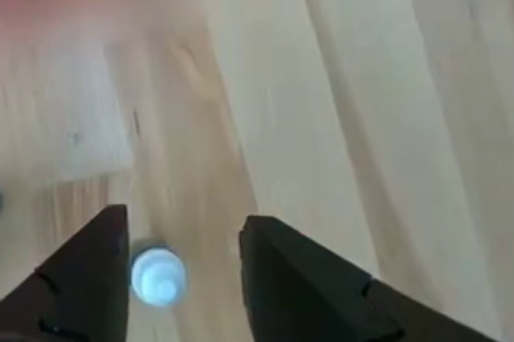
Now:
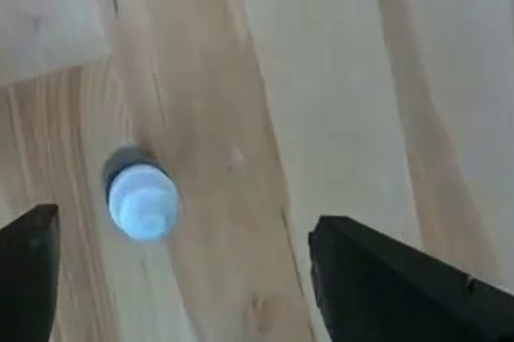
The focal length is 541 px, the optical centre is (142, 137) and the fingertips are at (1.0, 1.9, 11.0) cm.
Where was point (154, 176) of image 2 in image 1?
[167, 257]
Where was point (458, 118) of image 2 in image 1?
[415, 219]
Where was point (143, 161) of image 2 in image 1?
[158, 246]
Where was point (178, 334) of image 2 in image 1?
out of view
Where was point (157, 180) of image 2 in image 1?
[169, 260]
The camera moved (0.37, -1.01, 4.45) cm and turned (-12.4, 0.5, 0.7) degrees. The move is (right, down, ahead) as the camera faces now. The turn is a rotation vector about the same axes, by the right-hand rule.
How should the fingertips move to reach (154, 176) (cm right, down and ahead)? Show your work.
Same point in image 1: (167, 257)
Lens distortion: small
Corrected for the turn = (167, 257) rotated by (12.4, -0.5, -0.7) degrees = (162, 138)
Disparity in y = 138 - 176 = -38 px
Pixels from centre = 138 - 137 = 1 px
Depth = (focal length · move down - pixels from centre · move ahead) / disparity = (541 · (-1.01) - 1 · 4.45) / (-38) = (-546.41 - 4.45) / (-38) = -550.86 / (-38) = 14.5 cm
Right of the camera = (x - centre x) · depth / focal length = (154 - 142) · 14.5 / 541 = 0.3 cm
Down from the camera = (y - centre y) · depth / focal length = (176 - 137) · 14.5 / 541 = 1.0 cm
Offset = (right, down, depth) - fingertips = (0.3, 1.0, 14.5) - (1.0, 1.9, 11.0) = (-0.7, -0.9, 3.5) cm
Between the fingers? no
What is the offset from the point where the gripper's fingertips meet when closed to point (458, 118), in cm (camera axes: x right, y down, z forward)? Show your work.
Same point in image 1: (415, 219)
Lens distortion: small
Corrected for the turn = (415, 219) rotated by (12.4, -0.5, -0.7) degrees = (407, 98)
Disparity in x = 407 - 458 = -51 px
Pixels from centre = 407 - 142 = 265 px
Depth = (focal length · move right - pixels from centre · move ahead) / disparity = (541 · 0.37 - 265 · 4.45) / (-51) = (200.17 - 1179.25) / (-51) = -979.08 / (-51) = 19.2 cm
Right of the camera = (x - centre x) · depth / focal length = (458 - 142) · 19.2 / 541 = 11.2 cm
Down from the camera = (y - centre y) · depth / focal length = (118 - 137) · 19.2 / 541 = -0.7 cm
Offset = (right, down, depth) - fingertips = (11.2, -0.7, 19.2) - (1.0, 1.9, 11.0) = (10.2, -2.6, 8.2) cm
Between the fingers? no
